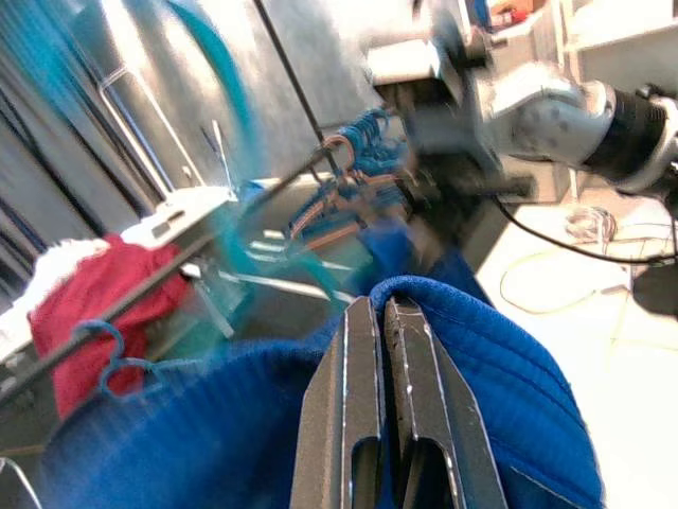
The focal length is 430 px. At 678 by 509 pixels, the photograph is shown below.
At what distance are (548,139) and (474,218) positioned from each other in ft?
0.295

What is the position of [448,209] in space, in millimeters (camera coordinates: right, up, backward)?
(70, 28, -279)

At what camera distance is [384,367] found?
0.085 meters

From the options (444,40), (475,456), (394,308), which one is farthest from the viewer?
(444,40)

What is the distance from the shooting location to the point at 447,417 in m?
0.068

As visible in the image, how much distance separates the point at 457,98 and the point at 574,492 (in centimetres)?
20.4

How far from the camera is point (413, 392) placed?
7.1cm

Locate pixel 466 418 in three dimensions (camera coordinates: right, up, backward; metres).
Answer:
(0.020, -0.027, -0.068)

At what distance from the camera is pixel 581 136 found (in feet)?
1.008

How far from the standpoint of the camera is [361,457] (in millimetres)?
63

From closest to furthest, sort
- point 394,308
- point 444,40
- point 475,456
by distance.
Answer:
point 475,456, point 394,308, point 444,40

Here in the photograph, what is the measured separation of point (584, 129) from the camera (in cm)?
30.5

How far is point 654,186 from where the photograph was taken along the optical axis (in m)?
0.331

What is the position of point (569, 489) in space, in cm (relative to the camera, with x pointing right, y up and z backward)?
(6.3, -6.5, -11.7)

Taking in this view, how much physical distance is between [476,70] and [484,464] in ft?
0.789

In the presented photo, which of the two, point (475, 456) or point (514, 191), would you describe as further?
point (514, 191)

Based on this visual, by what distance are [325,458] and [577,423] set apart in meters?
0.090

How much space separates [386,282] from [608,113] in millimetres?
285

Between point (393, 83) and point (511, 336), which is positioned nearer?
point (511, 336)

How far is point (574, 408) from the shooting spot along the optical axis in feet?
0.393

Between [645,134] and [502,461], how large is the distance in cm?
30.0

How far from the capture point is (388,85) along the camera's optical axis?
0.235 meters
